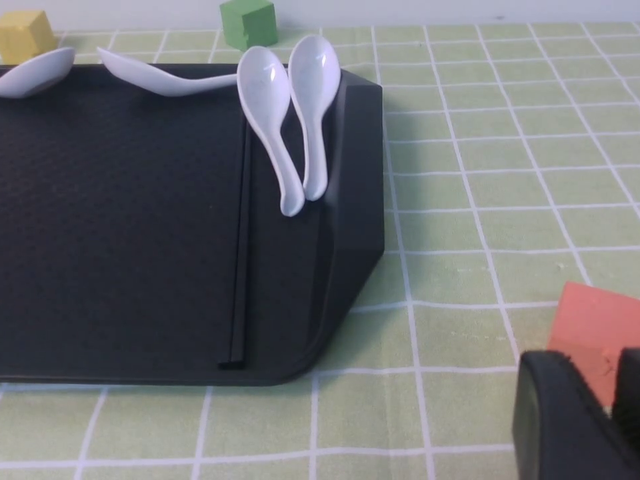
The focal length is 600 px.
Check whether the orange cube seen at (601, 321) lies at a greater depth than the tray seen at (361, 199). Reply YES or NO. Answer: NO
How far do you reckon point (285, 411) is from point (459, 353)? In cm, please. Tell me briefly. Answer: The estimated distance from point (459, 353) to point (285, 411) is 9.2 cm.
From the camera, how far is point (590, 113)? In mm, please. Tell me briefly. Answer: In camera coordinates, point (590, 113) has a depth of 473 mm.
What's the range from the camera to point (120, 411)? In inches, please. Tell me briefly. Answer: In camera coordinates, point (120, 411) has a depth of 11.2 in.
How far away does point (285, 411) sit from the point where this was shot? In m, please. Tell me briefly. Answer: Relative to the camera, point (285, 411) sits at a depth of 0.282 m.
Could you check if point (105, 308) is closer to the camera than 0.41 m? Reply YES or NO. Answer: YES
